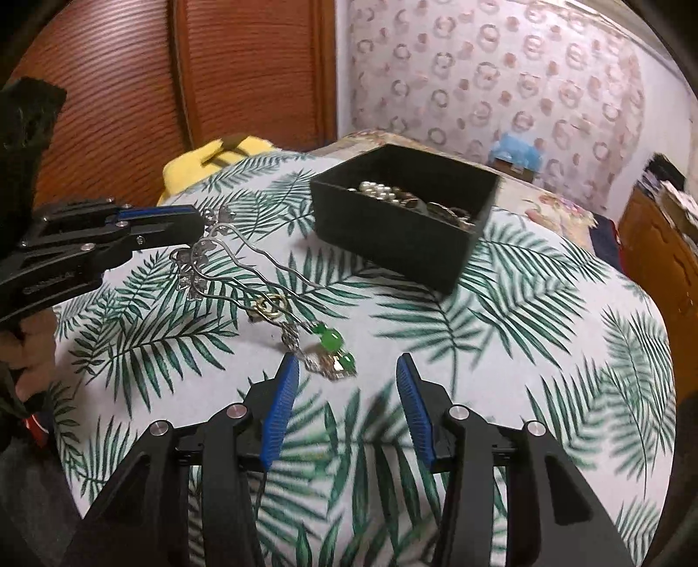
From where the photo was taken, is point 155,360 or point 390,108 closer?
point 155,360

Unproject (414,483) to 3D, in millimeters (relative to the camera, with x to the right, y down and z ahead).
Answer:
(33, 92, 105)

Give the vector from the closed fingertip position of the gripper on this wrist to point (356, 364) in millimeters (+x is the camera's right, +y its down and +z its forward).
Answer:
(4, 4, 23)

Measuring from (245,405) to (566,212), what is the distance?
1.346 m

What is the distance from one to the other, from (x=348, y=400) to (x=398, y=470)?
0.047 m

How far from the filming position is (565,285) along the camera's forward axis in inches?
7.42

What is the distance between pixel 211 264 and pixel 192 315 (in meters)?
0.057

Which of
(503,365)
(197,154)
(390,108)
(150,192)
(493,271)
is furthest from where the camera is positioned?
(390,108)

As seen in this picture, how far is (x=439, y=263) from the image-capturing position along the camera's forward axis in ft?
0.555

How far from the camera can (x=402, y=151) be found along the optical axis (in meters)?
0.251

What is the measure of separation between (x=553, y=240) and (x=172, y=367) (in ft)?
1.209

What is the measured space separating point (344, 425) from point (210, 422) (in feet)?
0.256

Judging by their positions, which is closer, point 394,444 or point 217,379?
point 394,444

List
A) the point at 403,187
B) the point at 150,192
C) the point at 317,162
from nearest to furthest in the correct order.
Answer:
1. the point at 403,187
2. the point at 317,162
3. the point at 150,192

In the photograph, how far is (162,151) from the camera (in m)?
0.638

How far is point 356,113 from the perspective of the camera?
192.9cm

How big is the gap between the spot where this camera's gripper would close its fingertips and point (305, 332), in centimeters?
4.9

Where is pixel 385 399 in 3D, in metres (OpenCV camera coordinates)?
(0.020, 0.057, 0.137)

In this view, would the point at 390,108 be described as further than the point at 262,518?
Yes

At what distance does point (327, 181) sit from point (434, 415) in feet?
0.628

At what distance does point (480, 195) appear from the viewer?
22.8 cm

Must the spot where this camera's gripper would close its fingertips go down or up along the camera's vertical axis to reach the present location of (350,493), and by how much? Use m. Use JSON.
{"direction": "down", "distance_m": 0.059}

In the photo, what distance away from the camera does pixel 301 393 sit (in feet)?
0.462

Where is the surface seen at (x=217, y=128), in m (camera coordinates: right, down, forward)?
(-0.468, -0.594, 0.744)

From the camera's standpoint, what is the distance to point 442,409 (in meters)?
0.080

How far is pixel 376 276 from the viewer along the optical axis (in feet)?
0.655

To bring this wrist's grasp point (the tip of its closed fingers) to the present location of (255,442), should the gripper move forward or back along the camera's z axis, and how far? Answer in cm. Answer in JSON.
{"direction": "back", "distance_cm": 6.2}
